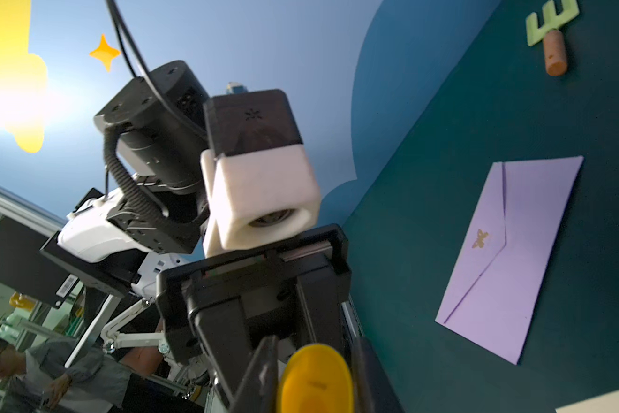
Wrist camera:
Suppose the robot picks up the yellow cap at pixel (x=316, y=405), then the purple envelope at pixel (x=488, y=304). Which way does its hand move between the picks, right or left? right
Reading the scene left to right like a line of text, which comes first, the yellow cap at pixel (x=316, y=405) or the purple envelope at pixel (x=488, y=304)? the yellow cap
Would the lens need a longer focus distance for the yellow cap at pixel (x=316, y=405) than for the purple envelope at pixel (x=488, y=304)? no
If a function returns true when its first argument is nearer the camera, does `check(the purple envelope at pixel (x=488, y=304), the yellow cap at pixel (x=316, y=405))` return true? no
